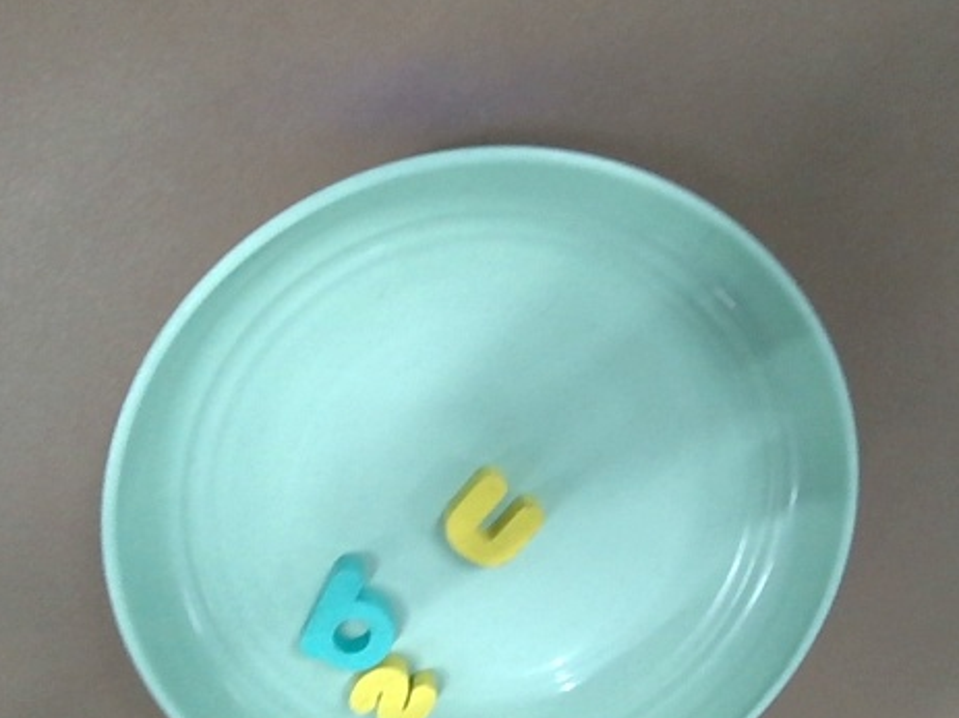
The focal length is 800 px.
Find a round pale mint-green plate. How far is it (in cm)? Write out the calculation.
Position in the image: (545, 315)
Edge pixels: (143, 678), (813, 314)
Apparent size = √((813 − 143)² + (678 − 314)²) = 762 px
Physical size ≈ 19.4 cm
Distance from the camera = focal length × physical size / apparent size = 800 × 19.4 / 762 = 20.4 cm
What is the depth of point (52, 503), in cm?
21.3
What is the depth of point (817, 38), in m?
0.205
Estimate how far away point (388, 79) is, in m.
0.191
